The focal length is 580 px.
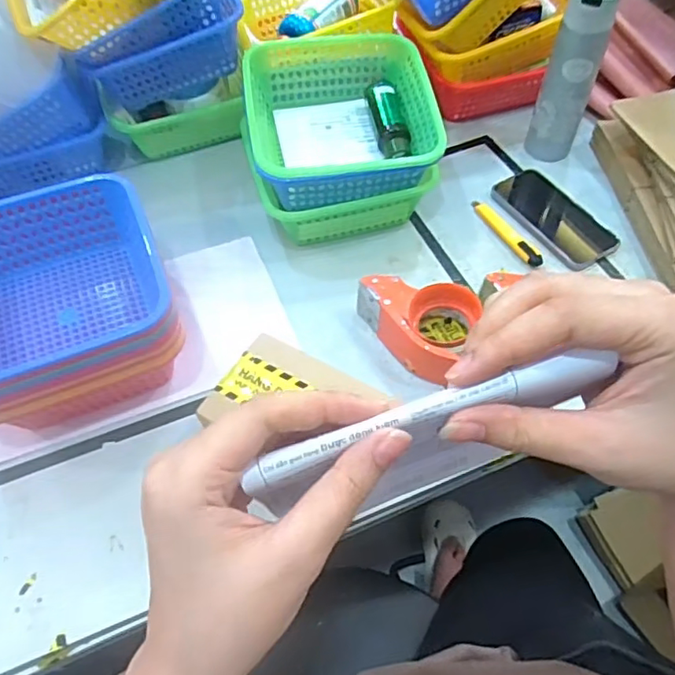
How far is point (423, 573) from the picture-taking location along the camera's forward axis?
119.8 centimetres

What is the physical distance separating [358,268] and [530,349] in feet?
1.768

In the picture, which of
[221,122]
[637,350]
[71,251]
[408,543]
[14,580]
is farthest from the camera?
[408,543]

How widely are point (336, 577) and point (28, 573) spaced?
0.298 m

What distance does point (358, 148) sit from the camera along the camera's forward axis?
0.759m

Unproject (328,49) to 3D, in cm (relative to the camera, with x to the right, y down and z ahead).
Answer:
(-1.2, -37.7, 76.0)

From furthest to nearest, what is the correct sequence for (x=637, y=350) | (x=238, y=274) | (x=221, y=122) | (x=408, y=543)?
(x=408, y=543)
(x=221, y=122)
(x=238, y=274)
(x=637, y=350)

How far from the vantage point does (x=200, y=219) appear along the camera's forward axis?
78.7 cm

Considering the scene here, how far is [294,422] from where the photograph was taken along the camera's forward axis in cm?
20.2

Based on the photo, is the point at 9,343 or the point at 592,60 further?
the point at 592,60

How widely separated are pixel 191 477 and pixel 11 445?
1.683ft

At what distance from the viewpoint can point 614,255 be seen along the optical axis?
72.9cm

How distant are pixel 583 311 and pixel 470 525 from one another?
111.6 cm

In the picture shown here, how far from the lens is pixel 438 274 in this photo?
2.354 ft

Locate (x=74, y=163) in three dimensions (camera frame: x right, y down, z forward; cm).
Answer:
(-36.8, -24.3, 80.9)

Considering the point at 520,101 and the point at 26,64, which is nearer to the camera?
the point at 26,64

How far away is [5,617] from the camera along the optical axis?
1.677 ft

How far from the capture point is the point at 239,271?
731mm

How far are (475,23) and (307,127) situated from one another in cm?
27.0

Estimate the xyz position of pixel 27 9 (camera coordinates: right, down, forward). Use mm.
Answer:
(-357, -378, 667)

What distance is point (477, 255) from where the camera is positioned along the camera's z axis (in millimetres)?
736

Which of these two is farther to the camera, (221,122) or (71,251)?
(221,122)

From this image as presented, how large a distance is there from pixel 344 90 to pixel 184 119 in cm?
22.6
